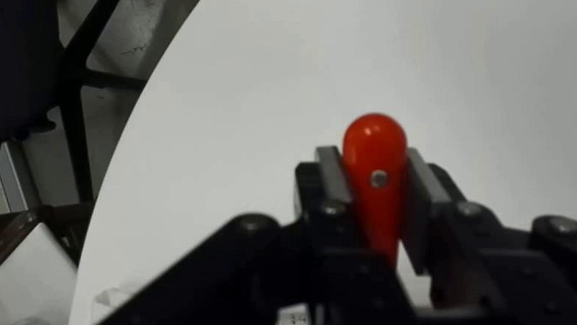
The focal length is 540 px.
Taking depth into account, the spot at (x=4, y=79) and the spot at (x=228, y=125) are 656 mm apart.
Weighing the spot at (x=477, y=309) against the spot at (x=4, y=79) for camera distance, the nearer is the spot at (x=477, y=309).
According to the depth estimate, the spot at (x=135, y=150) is 430 mm from the camera.
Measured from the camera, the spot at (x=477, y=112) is 322 mm away.
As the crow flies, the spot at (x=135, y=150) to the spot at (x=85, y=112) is 1138 mm.
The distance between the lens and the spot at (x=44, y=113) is 890 mm.
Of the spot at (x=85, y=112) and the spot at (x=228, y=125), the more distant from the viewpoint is the spot at (x=85, y=112).
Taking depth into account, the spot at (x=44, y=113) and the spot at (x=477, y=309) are 907 mm apart.
